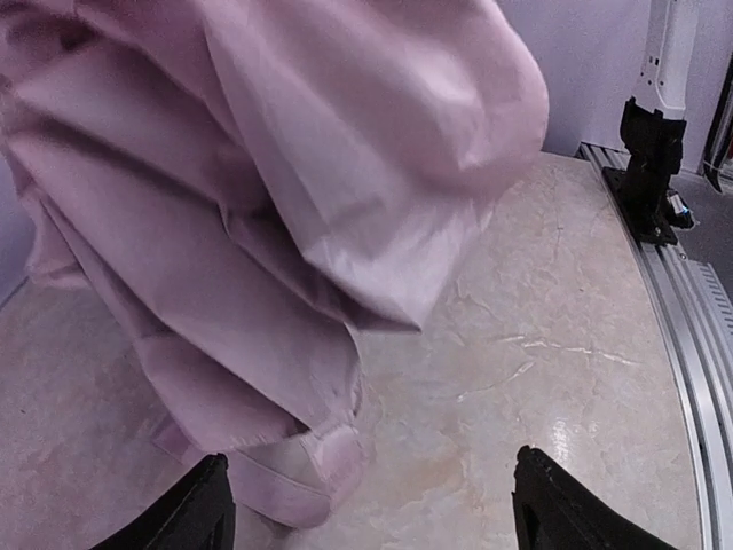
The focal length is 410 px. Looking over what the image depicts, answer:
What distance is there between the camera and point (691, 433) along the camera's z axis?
0.235m

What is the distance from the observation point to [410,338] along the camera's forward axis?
325mm

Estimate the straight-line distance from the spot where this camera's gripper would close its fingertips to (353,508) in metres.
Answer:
0.156

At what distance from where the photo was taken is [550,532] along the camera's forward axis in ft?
0.240

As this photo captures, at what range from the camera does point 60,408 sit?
0.846 ft

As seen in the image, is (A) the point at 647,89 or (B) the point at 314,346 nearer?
(B) the point at 314,346

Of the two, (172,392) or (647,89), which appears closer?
(172,392)

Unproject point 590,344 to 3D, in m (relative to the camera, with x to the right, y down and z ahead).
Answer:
(0.195, 0.060, 0.314)

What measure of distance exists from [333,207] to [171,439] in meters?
0.234

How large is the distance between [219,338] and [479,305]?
26.7 centimetres

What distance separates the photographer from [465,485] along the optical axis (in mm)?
230

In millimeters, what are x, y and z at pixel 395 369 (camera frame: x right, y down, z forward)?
(21, 71, 301)

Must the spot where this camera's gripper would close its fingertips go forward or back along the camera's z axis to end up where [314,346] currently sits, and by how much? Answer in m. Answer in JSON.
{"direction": "forward", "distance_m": 0.057}

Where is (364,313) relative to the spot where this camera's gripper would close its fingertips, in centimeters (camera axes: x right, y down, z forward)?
(-0.2, -3.8, 4.2)

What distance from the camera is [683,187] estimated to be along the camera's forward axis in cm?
55.2

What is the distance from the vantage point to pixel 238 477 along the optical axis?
20.4 cm

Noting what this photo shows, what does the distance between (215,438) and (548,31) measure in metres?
0.733

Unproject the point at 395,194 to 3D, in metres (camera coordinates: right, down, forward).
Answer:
(0.008, -0.024, 0.119)

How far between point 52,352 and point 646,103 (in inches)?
27.75

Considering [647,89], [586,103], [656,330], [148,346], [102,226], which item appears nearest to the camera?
[102,226]

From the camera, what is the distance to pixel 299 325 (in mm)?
146

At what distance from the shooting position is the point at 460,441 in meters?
0.254

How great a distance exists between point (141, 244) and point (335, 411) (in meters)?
0.099

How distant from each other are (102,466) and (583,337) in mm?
402

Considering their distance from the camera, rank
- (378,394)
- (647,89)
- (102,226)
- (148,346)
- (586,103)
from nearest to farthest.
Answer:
(102,226)
(148,346)
(378,394)
(647,89)
(586,103)

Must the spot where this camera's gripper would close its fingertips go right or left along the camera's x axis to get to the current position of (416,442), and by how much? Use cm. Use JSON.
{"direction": "right", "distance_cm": 3.1}

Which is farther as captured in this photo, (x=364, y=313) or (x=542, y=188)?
(x=542, y=188)
